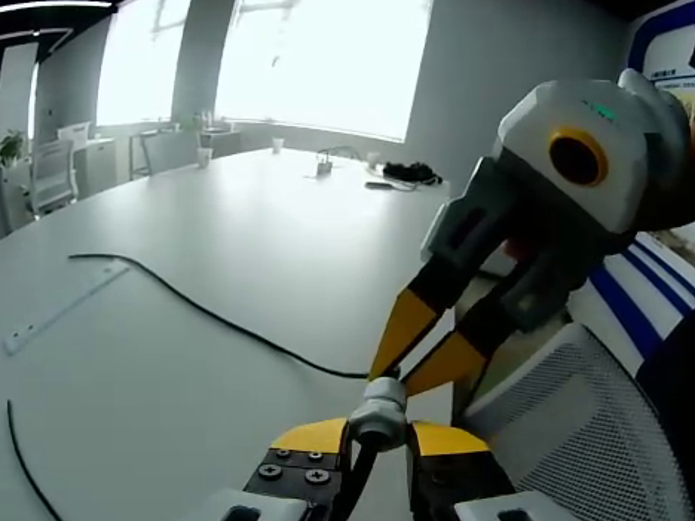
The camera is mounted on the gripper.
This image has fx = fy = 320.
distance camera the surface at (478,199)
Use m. Its depth is about 0.150 m.
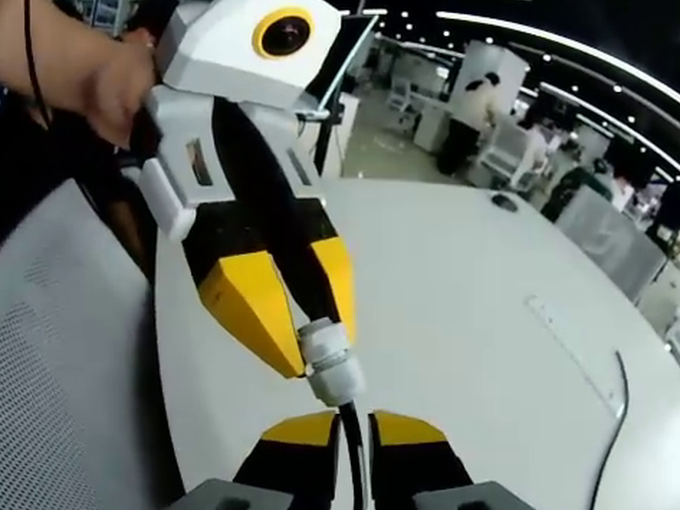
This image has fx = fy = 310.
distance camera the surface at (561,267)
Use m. Its depth is about 0.667 m.
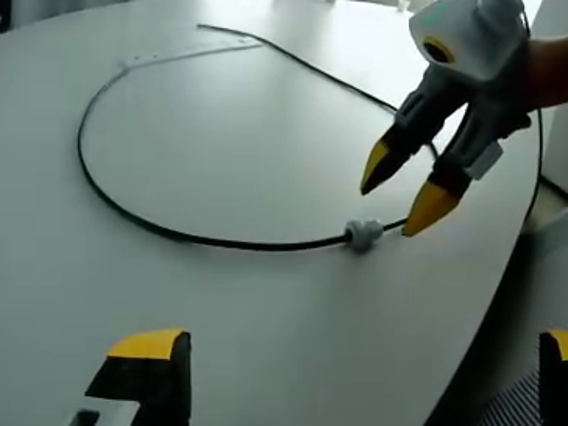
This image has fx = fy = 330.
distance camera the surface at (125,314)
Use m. Its depth is about 0.201 m.
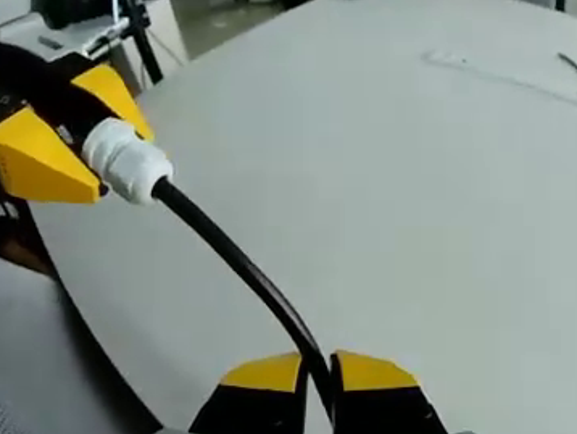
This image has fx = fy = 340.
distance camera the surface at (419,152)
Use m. Its depth is about 0.335 m.
